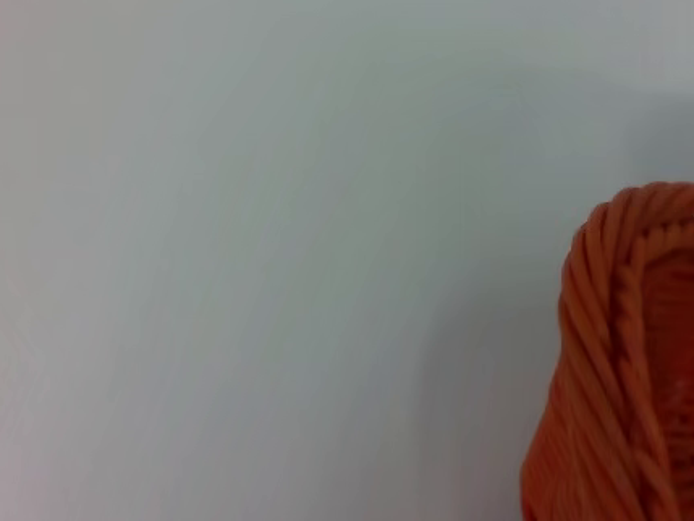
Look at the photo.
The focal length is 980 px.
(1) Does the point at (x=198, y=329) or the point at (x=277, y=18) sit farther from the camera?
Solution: point at (x=277, y=18)
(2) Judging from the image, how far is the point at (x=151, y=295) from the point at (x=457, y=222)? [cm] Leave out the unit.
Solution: 9.7
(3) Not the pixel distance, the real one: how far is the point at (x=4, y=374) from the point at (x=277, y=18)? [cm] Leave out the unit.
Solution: 14.1
